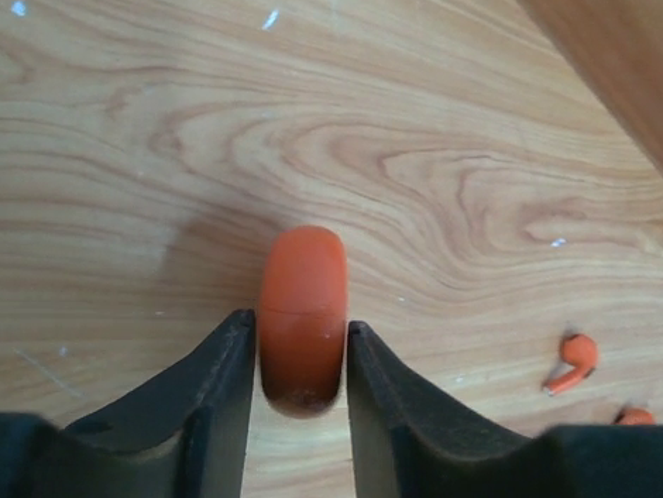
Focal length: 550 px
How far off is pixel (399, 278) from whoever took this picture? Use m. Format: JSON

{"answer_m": 0.196}

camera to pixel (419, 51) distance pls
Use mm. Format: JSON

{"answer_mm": 189}

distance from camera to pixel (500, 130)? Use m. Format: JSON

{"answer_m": 0.219}

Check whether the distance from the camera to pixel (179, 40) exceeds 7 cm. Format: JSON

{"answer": true}

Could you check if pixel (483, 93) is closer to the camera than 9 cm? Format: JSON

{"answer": false}

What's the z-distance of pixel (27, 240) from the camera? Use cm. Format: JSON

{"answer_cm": 12.3}

